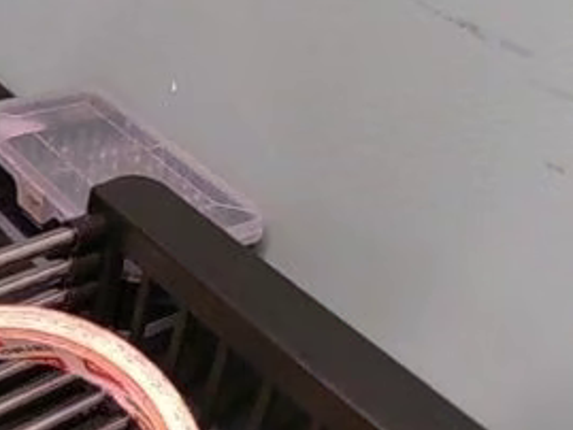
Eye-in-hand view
Seen from the camera, the point at column 467, row 177 lies at a depth of 0.345 metres.
The camera depth at the point at column 480, row 247 is 0.349 metres.
The z-distance from the camera to the point at column 203, row 43 is 0.432 metres.
The point at column 90, row 158 is more remote from the camera than the point at column 367, row 143 by 0.061 metres.
The straight-line distance between the point at column 367, row 143 and the point at column 90, row 158 is 0.151 metres.
The distance from the point at column 177, row 290 to the point at column 552, row 35 is 0.162 metres.
